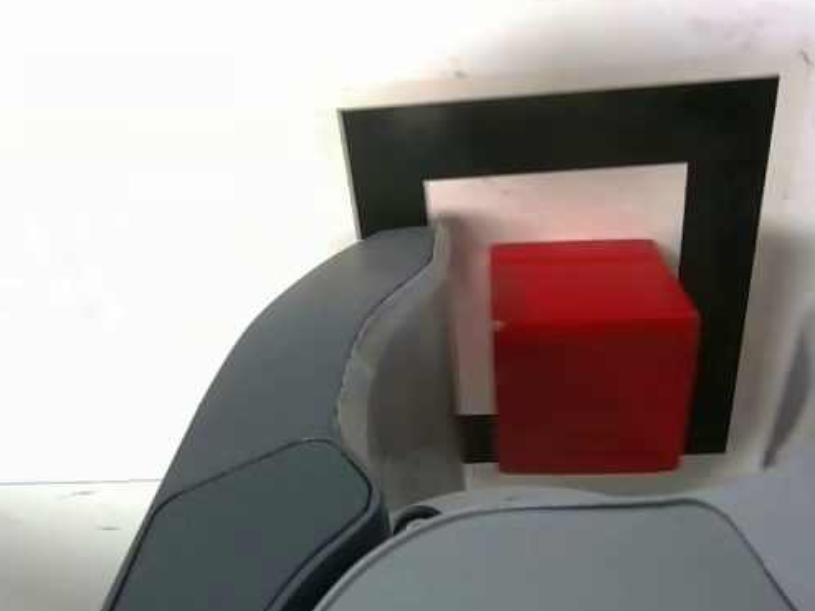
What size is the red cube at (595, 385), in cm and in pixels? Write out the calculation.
Real span ≈ 5.4 cm
Opposite edges: (595, 241), (595, 473)
Apparent span = 473 - 241 = 232 px
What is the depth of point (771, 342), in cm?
17.1
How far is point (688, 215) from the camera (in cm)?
15.6
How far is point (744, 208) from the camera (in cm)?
15.4
